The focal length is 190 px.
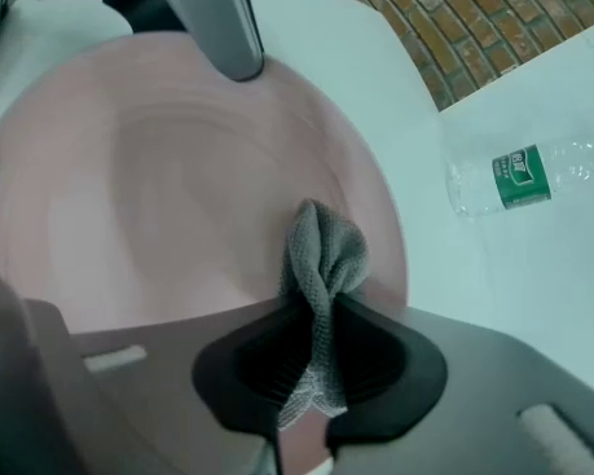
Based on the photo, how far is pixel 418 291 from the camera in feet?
0.534

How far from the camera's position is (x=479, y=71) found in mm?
222

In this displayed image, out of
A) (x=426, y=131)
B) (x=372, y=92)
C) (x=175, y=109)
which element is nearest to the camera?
(x=175, y=109)

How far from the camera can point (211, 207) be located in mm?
113

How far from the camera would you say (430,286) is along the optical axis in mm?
170

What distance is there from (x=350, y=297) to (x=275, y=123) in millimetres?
111

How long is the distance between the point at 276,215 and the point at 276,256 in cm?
2.6

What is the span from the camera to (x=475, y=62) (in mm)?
218

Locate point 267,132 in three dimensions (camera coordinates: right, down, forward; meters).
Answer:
(-0.020, -0.064, 0.111)

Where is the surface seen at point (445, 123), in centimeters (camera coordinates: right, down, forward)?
(23.7, -17.8, 22.5)

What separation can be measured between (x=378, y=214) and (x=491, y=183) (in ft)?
0.525

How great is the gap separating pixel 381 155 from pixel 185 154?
161 millimetres

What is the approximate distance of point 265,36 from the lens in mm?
127

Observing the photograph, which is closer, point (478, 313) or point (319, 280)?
point (319, 280)

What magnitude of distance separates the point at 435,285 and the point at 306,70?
0.251 meters

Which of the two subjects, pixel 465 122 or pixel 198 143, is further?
pixel 465 122

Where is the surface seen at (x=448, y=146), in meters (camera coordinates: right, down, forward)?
(0.231, -0.134, 0.225)

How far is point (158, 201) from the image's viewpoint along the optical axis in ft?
0.337

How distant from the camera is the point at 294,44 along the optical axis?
13.8cm

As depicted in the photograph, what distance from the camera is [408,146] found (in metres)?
0.182

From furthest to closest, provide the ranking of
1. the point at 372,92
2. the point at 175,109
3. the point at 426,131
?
the point at 426,131, the point at 372,92, the point at 175,109

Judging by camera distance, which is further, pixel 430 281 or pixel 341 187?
pixel 430 281

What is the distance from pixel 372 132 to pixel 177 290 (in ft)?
0.659
